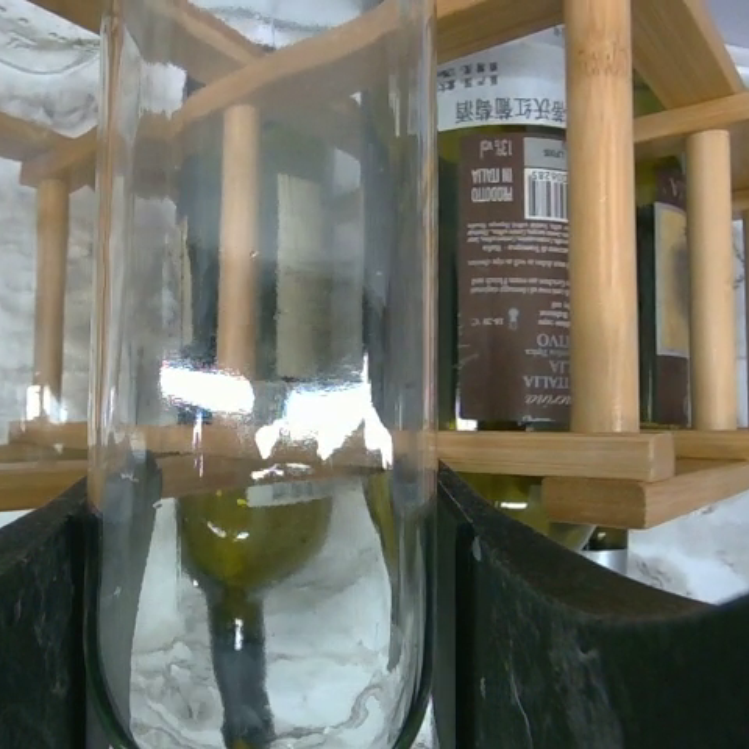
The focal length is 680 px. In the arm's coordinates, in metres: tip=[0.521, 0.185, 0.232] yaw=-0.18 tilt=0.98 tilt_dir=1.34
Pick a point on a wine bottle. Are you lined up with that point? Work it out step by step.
Wine bottle: at (504, 280)
Where the gripper would land if it went straight down: (279, 464)
Error right in the image ≈ 0.061 m
Error up in the image ≈ 0.048 m
Image right, in the arm's axes = (cos(yaw), sin(yaw)) = (cos(-0.18), sin(-0.18)) = (0.984, -0.179)
Image up, in the arm's axes = (-sin(yaw), cos(yaw)) = (0.179, 0.984)
Move = error right × image right + error up × image up = 0.061 × (0.984, -0.179) + 0.048 × (0.179, 0.984) = (0.069, 0.036) m
Goal = tip + move = (0.521, 0.185) + (0.069, 0.036) = (0.590, 0.221) m
Distance to move = √(0.069² + 0.036²) = 0.078 m
Lined up (within 0.02 m)? 0.078 ≥ 0.02, so no
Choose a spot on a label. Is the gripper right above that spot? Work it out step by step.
Label: at (512, 241)
Where the gripper would land if it went straight down: (279, 464)
Error right in the image ≈ 0.064 m
Error up in the image ≈ 0.058 m
Image right, in the arm's axes = (cos(yaw), sin(yaw)) = (cos(-0.18), sin(-0.18)) = (0.984, -0.179)
Image up, in the arm's axes = (-sin(yaw), cos(yaw)) = (0.179, 0.984)
Move = error right × image right + error up × image up = 0.064 × (0.984, -0.179) + 0.058 × (0.179, 0.984) = (0.073, 0.046) m
Goal = tip + move = (0.521, 0.185) + (0.073, 0.046) = (0.594, 0.231) m
Distance to move = √(0.073² + 0.046²) = 0.086 m
Lined up (within 0.02 m)? 0.086 ≥ 0.02, so no
